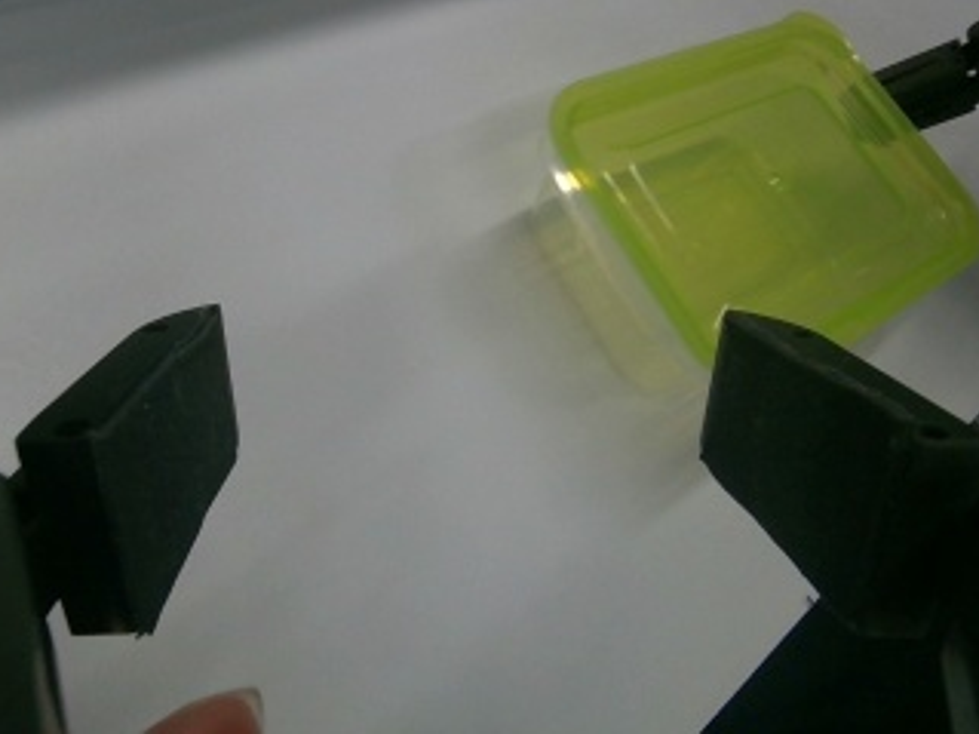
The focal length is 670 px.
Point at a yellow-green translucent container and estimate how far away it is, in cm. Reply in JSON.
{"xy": [848, 241], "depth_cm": 23.6}
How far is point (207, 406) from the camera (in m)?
0.096
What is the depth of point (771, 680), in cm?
20.4
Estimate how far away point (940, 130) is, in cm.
35.0
